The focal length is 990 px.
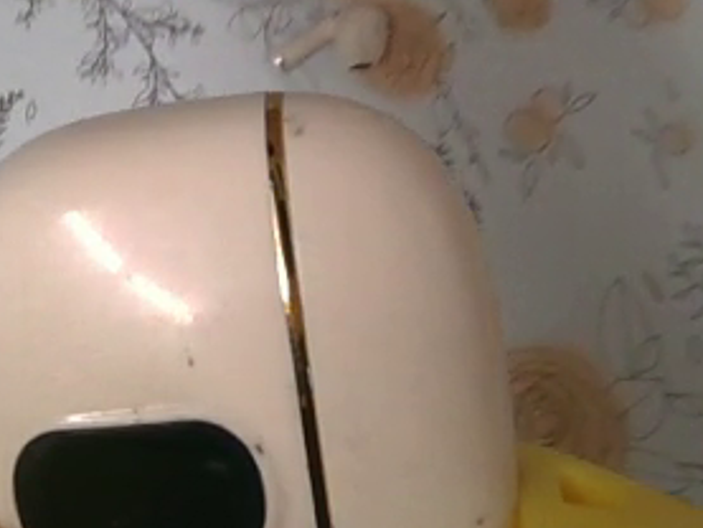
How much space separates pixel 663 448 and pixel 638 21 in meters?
0.118

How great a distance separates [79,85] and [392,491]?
0.664 feet

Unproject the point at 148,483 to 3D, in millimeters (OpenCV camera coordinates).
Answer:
(-15, 16, 72)

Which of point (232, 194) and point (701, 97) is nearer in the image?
point (232, 194)

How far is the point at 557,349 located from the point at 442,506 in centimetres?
19.6

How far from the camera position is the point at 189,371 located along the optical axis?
0.071 m

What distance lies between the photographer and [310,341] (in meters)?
0.071

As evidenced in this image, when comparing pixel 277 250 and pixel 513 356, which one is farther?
pixel 513 356

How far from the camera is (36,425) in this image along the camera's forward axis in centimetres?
7.2

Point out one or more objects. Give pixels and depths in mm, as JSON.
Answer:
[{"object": "closed charging case", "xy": [224, 382], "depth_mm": 71}]

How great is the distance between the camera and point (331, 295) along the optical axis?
0.071 metres

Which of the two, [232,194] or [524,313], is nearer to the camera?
[232,194]

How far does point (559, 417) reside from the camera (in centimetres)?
26.7

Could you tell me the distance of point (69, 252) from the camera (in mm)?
72

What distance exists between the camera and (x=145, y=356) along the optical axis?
7.1 centimetres

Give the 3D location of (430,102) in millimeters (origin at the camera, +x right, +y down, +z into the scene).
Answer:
(21, -44, 273)

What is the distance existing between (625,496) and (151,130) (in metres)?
0.048

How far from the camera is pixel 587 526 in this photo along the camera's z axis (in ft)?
0.265
